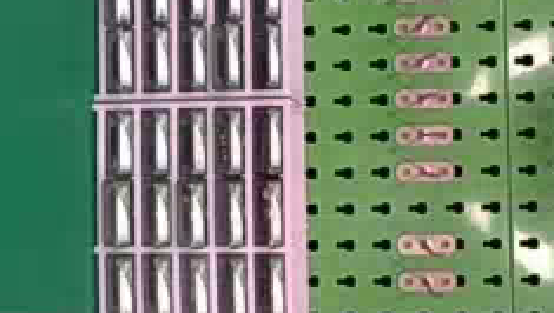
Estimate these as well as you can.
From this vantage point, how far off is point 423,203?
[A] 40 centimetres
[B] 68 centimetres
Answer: B
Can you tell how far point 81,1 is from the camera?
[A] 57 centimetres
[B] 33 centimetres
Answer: A
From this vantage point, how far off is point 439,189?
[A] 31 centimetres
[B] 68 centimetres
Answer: B
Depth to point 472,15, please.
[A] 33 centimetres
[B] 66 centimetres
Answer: B
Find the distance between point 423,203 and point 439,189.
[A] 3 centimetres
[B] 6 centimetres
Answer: A
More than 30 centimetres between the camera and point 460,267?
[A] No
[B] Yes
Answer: B
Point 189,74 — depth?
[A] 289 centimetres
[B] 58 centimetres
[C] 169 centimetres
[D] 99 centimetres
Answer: B
